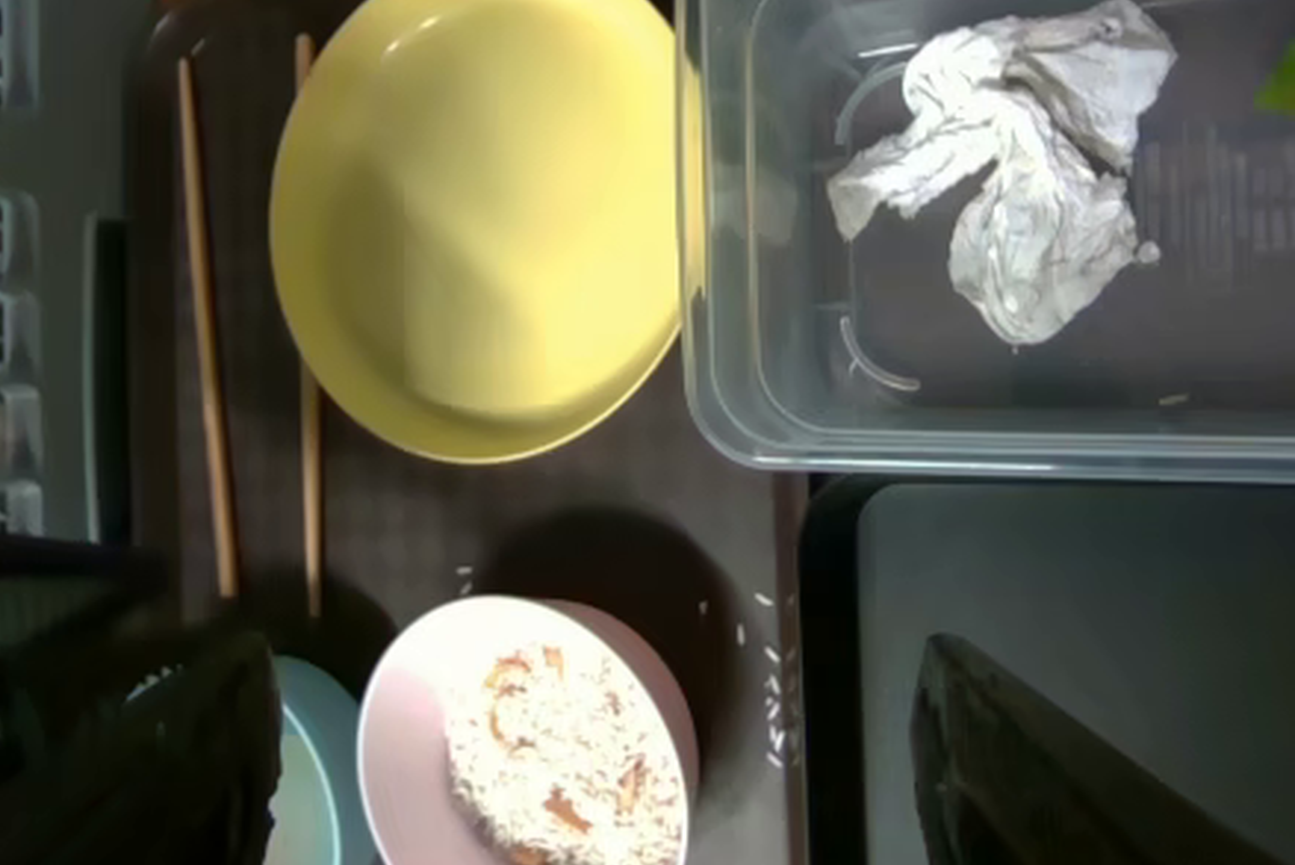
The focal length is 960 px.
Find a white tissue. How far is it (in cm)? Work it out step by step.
Pixel: (1028, 90)
Edge pixels: (910, 67), (1135, 219)
Apparent span = sqrt((1135 - 910)**2 + (219 - 67)**2) = 272 px
Physical span ~ 7.3 cm
Distance = focal length * physical span / apparent span = 960 * 7.3 / 272 = 25.8 cm
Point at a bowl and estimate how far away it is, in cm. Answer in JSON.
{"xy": [470, 175], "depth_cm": 36.2}
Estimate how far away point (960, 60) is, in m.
0.262
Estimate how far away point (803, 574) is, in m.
0.303
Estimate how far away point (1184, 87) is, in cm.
25.8
